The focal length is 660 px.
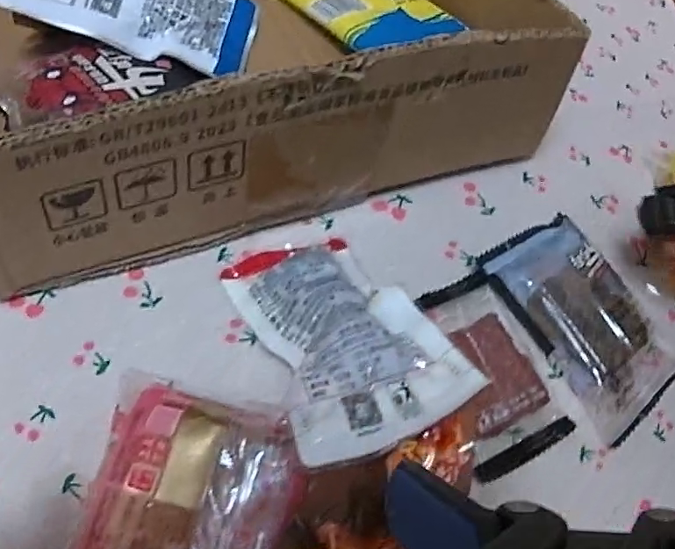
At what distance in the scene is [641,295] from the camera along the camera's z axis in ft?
0.915

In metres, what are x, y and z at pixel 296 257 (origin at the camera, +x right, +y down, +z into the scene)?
(-0.015, -0.006, 0.233)

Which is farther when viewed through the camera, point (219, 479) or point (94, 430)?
point (94, 430)

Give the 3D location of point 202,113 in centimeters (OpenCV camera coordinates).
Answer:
(-3.9, -4.9, 19.0)

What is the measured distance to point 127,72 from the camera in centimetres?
25.0

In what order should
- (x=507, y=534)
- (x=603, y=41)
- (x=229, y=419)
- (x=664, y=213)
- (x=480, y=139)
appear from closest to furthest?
(x=507, y=534), (x=229, y=419), (x=664, y=213), (x=480, y=139), (x=603, y=41)

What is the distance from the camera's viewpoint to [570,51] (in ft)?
0.819

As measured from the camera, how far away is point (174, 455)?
0.590 feet

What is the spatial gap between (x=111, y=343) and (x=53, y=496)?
5.9 cm

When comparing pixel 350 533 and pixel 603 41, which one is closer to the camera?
pixel 350 533

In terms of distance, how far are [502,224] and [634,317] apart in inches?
2.81

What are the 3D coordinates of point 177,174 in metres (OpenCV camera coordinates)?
(-0.051, -0.033, 0.207)

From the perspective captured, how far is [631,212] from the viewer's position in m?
0.308

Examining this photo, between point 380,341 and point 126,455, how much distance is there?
0.278 ft

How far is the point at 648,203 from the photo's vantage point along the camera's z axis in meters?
0.254

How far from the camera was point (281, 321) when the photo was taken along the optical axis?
22.1 cm

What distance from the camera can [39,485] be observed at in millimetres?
186

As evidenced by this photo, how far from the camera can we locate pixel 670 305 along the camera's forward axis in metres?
0.280

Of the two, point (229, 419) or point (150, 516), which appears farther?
point (229, 419)

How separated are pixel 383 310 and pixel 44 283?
0.121m

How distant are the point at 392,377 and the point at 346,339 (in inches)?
0.73

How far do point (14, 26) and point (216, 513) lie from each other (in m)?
0.258

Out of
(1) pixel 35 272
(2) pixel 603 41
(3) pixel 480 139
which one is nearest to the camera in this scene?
(1) pixel 35 272
